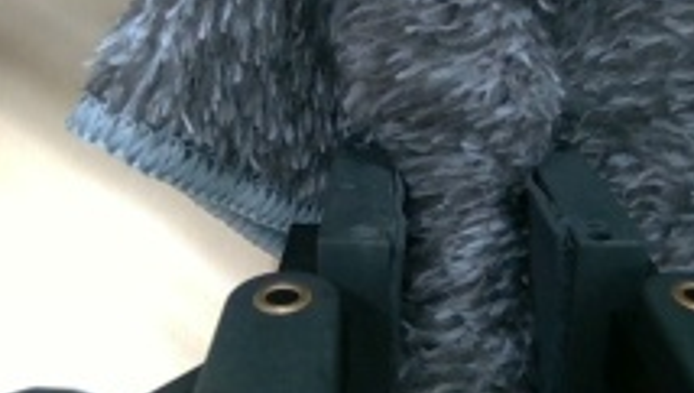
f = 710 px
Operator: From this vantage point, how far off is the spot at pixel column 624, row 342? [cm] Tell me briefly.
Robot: The depth is 7.5 cm.
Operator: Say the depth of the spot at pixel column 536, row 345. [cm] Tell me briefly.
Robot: The spot at pixel column 536, row 345 sits about 8.7 cm away.
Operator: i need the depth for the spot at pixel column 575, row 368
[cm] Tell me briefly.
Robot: Looks like 7.9 cm.
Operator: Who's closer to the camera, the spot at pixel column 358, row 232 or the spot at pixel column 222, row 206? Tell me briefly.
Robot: The spot at pixel column 358, row 232 is closest.
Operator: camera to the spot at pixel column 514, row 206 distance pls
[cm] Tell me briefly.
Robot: About 9.0 cm.
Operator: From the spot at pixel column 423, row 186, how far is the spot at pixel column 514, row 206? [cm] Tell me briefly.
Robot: That's roughly 1.2 cm.
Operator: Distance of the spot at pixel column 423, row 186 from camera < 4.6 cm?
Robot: No
